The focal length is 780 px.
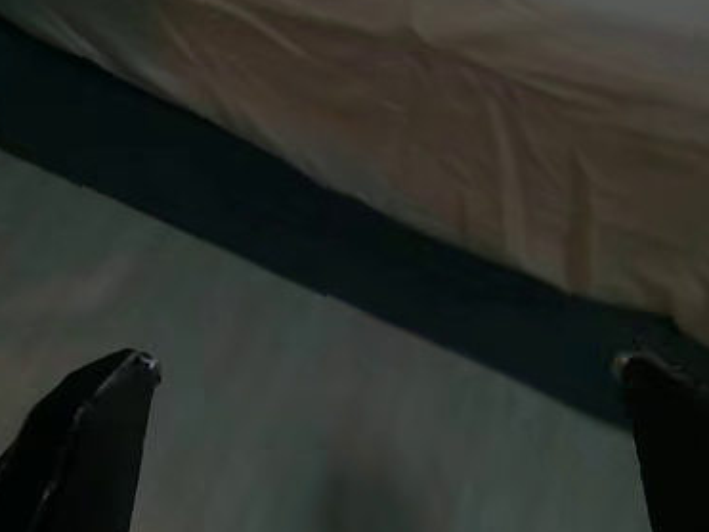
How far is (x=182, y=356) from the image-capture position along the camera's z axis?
31.86 inches

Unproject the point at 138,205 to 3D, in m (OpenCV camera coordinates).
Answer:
(-0.239, -0.066, 0.882)

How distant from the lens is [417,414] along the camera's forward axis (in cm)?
82.2

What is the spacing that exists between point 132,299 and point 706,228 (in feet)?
1.788

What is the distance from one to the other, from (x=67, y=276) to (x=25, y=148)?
0.539 feet

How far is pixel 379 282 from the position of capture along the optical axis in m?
0.831

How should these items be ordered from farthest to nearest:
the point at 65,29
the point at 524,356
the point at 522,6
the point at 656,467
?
the point at 524,356
the point at 65,29
the point at 522,6
the point at 656,467

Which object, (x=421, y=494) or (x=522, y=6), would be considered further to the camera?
(x=421, y=494)

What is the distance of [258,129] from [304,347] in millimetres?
251

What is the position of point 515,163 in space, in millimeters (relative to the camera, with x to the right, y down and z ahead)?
(122, -77, 616)

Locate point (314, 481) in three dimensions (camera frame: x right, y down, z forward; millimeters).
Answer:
(-39, 211, 776)

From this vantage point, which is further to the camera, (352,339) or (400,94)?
(352,339)

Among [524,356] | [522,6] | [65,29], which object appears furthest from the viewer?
[524,356]

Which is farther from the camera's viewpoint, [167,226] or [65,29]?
[167,226]

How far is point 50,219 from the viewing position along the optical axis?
2.806 ft

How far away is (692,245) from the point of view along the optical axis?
2.004ft

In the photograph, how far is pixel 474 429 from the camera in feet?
2.703

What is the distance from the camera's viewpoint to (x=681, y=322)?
682mm

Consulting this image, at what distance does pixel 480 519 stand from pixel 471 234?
11.31 inches

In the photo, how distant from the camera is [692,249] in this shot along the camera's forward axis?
0.612 metres

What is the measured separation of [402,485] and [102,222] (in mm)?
422

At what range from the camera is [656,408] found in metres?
0.100

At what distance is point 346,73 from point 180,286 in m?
0.339
